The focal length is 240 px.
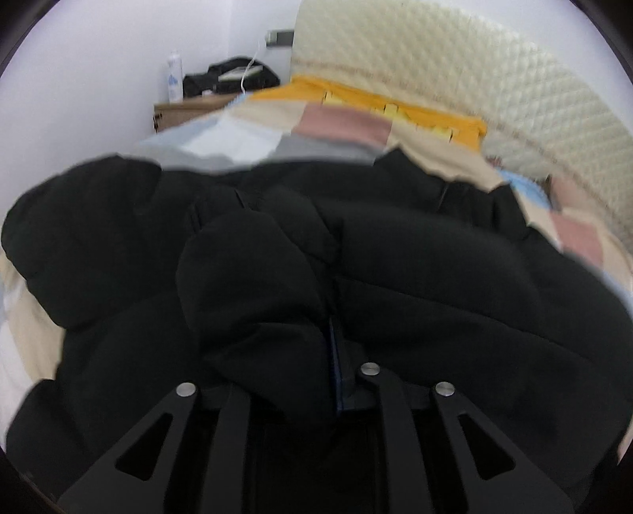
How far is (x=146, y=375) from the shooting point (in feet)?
0.306

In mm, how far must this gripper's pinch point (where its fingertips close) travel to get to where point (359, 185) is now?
150

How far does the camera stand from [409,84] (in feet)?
1.834

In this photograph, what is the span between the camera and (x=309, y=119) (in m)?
0.426

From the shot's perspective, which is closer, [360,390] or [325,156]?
[360,390]

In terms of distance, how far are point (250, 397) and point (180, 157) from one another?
402 mm

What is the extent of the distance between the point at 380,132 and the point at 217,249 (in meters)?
0.409

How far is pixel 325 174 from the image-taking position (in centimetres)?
23.1

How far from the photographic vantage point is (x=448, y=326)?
0.094 meters

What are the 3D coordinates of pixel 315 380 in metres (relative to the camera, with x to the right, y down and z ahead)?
(0.000, 0.040, 0.074)

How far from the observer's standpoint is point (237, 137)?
0.392 metres

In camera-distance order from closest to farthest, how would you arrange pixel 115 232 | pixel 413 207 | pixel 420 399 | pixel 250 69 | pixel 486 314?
1. pixel 420 399
2. pixel 486 314
3. pixel 115 232
4. pixel 413 207
5. pixel 250 69

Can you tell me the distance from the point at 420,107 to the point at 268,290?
2.266 feet

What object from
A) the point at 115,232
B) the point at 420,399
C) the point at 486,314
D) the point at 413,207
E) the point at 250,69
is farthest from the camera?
the point at 250,69

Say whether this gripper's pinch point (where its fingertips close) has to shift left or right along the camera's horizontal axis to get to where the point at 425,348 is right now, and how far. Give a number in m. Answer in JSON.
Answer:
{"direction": "right", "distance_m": 0.049}

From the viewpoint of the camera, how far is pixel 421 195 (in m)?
0.228

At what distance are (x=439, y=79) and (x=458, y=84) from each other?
0.059 meters

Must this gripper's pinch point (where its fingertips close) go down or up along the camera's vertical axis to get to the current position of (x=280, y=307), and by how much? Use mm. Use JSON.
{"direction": "up", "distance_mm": 20}

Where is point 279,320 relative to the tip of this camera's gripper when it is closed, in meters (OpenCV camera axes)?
(-0.014, -0.015, -0.044)

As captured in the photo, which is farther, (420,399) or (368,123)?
(368,123)

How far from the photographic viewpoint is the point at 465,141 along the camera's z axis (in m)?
0.406

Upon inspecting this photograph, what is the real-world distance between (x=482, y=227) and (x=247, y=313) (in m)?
0.238

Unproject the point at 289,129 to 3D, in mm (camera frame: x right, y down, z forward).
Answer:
(-48, -249, 418)

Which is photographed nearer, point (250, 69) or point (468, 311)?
point (468, 311)

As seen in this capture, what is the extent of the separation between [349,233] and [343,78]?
2.565 ft

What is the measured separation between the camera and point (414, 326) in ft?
0.324

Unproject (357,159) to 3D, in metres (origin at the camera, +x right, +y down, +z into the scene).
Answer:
(0.070, -0.164, 0.370)
